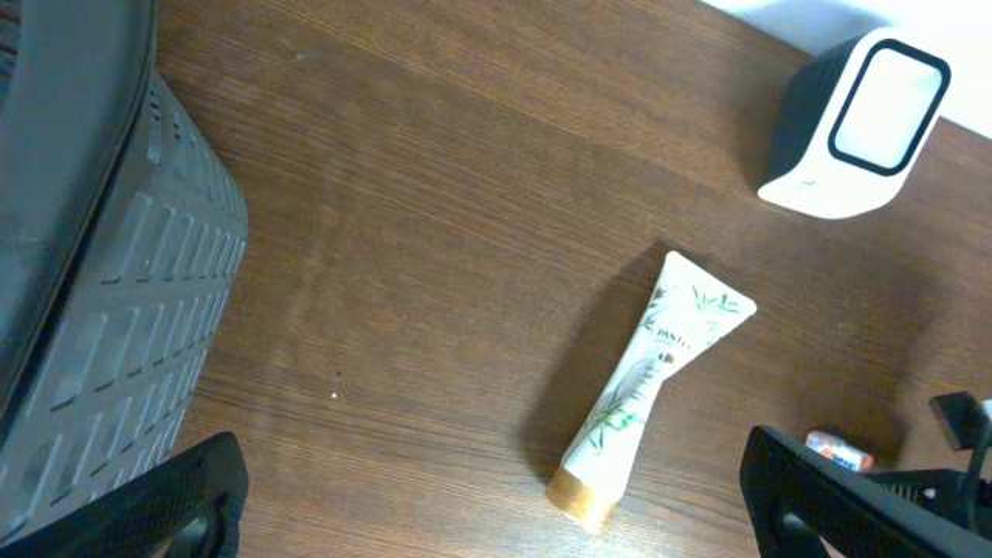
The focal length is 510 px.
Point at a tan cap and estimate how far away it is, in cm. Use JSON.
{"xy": [569, 495], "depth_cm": 35.7}
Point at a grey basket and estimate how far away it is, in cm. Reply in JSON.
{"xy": [98, 413], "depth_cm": 16.5}
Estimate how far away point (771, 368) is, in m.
0.434
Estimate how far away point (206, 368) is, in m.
0.344
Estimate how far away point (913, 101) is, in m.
0.365
